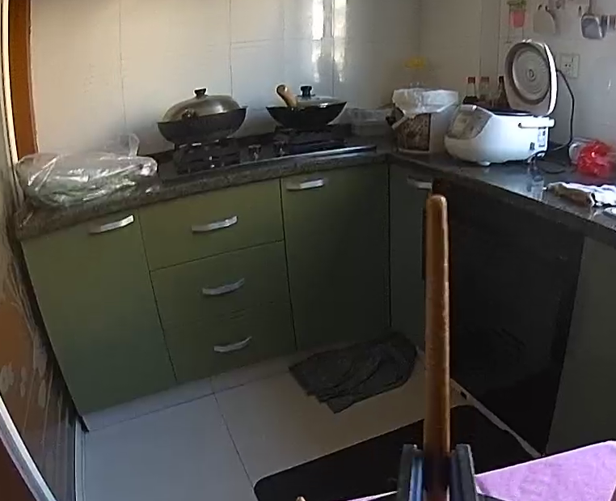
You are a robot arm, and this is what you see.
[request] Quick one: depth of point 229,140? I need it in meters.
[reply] Maybe 1.834 meters.
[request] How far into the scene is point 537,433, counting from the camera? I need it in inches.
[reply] About 47.3 inches from the camera.
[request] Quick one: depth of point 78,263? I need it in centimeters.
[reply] Point 78,263 sits about 147.7 centimeters away.
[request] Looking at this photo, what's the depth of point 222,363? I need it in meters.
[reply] Estimated at 1.779 meters.
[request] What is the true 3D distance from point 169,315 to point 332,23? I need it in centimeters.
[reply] ~139.5 centimeters
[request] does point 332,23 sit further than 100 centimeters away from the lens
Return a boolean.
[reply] true
